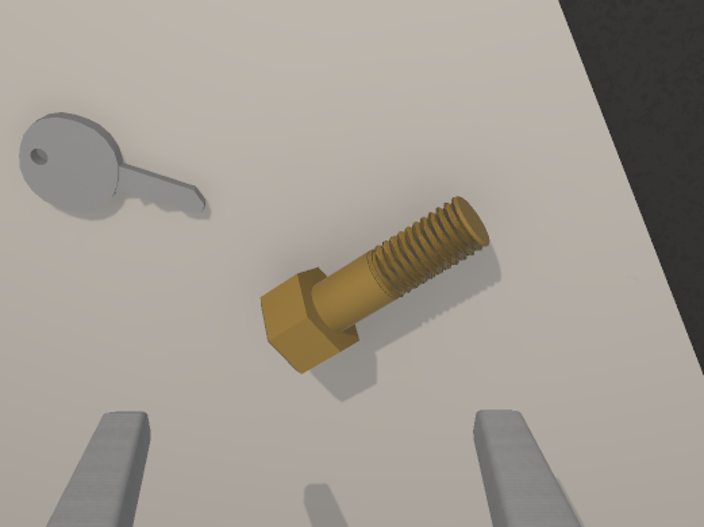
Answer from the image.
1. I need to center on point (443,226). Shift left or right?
Right.
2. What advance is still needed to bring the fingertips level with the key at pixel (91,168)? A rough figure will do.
59mm.
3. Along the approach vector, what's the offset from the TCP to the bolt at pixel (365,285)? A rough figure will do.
38mm.
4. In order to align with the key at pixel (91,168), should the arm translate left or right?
Left.
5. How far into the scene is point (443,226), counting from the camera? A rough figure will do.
143mm.
